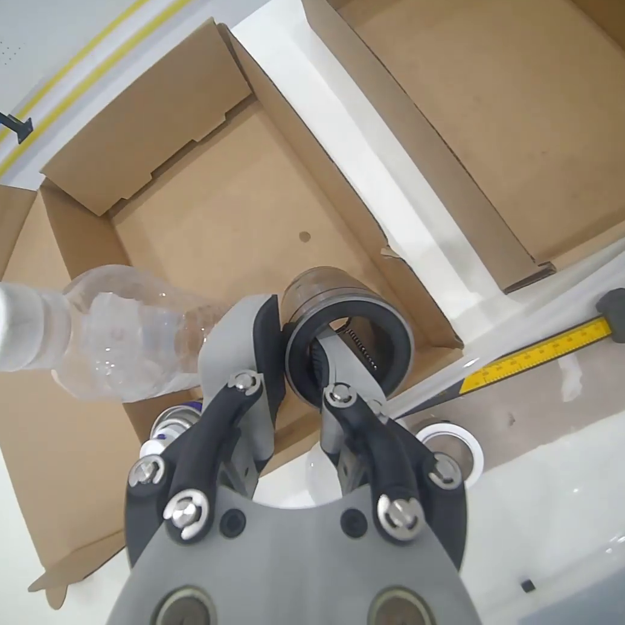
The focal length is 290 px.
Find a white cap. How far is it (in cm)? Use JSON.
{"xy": [5, 326], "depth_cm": 8.3}
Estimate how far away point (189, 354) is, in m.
0.154
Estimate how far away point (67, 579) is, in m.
0.192
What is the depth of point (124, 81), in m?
1.437
